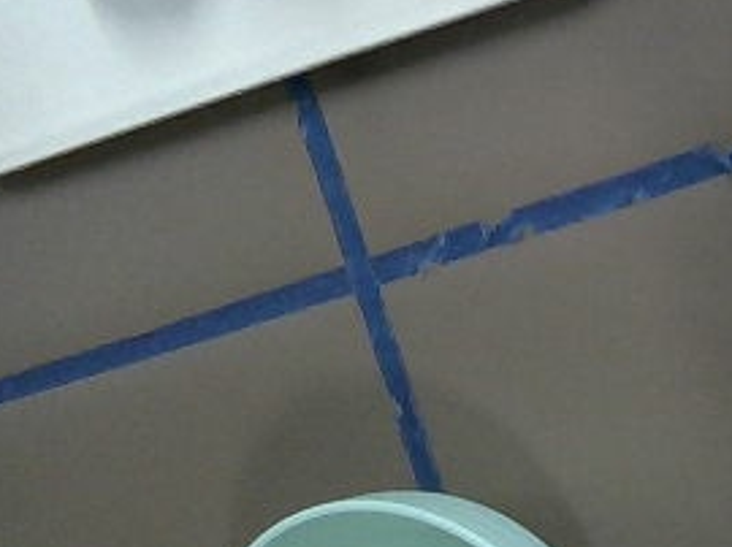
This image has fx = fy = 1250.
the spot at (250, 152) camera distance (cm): 42
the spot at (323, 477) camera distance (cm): 43
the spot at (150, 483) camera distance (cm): 47
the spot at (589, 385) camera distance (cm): 38
